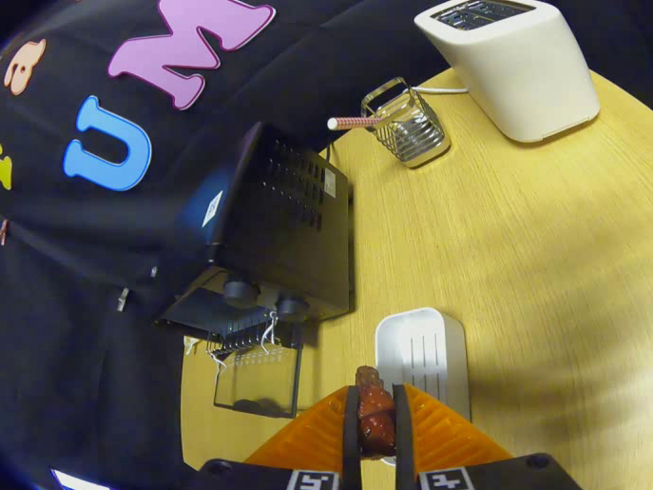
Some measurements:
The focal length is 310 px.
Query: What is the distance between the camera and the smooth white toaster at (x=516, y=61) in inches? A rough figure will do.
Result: It's about 7 in away.
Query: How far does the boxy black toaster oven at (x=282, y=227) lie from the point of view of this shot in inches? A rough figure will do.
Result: Maybe 13 in.
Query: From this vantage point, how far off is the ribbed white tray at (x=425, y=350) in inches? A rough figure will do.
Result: The camera is 10 in from the ribbed white tray at (x=425, y=350).
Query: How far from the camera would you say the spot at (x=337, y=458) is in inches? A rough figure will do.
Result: I'd estimate 3 in.
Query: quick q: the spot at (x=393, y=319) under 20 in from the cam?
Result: yes
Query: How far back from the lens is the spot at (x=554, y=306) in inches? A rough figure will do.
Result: Looks like 8 in.
